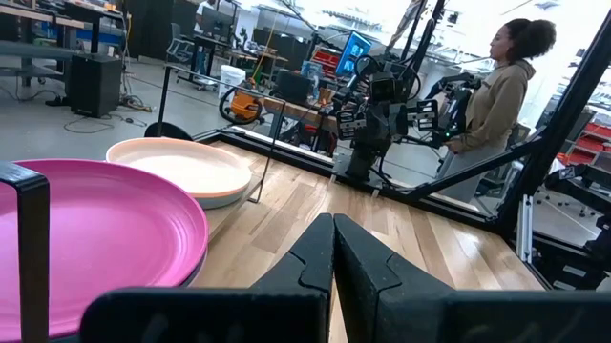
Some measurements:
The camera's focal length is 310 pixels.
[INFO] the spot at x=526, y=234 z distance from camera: 66.3 centimetres.
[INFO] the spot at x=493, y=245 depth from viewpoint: 67.4 centimetres.
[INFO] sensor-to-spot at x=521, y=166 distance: 72.1 centimetres.
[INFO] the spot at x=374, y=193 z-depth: 75.2 centimetres.
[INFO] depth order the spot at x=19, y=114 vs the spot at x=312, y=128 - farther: The spot at x=19, y=114.
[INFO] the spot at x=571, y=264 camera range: 70.7 centimetres.
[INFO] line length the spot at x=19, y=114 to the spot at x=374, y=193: 326.7 centimetres.
